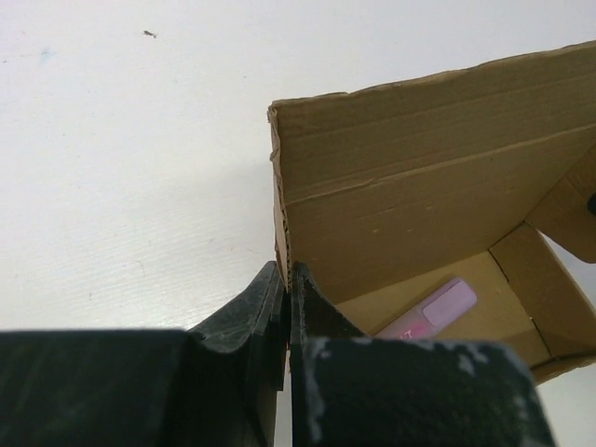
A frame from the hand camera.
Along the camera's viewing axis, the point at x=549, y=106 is 14.0cm out.
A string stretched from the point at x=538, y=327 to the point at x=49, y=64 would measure 43.2cm.
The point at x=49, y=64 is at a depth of 29.9cm.
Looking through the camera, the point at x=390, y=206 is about 16.4cm away.
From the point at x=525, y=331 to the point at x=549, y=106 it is 18.2cm.
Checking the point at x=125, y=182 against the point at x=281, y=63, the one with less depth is the point at x=125, y=182.
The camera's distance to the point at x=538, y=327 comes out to 25.6cm.
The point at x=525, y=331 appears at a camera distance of 25.8cm.
